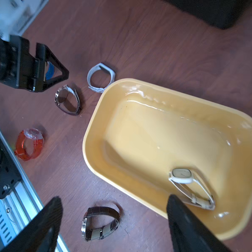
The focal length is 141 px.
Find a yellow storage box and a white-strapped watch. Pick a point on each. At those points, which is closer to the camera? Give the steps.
Yellow storage box: at (243, 122), depth ≈ 19.5 cm
White-strapped watch: at (181, 174), depth ≈ 24.3 cm
Compare the depths: 19.5 < 24.3
Answer: yellow storage box
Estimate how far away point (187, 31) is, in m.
0.293
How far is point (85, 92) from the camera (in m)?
0.336
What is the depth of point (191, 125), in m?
0.260
